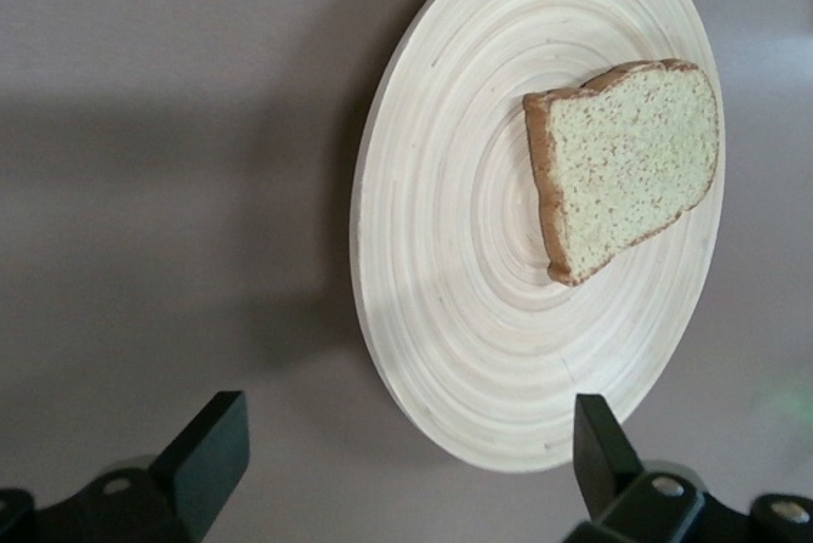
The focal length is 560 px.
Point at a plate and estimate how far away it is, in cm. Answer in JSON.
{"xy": [454, 241], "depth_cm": 29.0}
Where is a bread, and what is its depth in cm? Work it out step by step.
Location: (629, 168)
Opposite edges: (613, 68), (641, 242)
Span in the image = √((641 − 613)² + (242 − 68)²) = 176 px
Physical span ≈ 11.3 cm
Distance = focal length × physical span ÷ span in the image = 560 × 11.3 ÷ 176 = 36.0 cm
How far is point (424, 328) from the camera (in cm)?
27.3
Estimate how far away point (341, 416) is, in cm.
28.5
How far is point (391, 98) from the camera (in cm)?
22.9
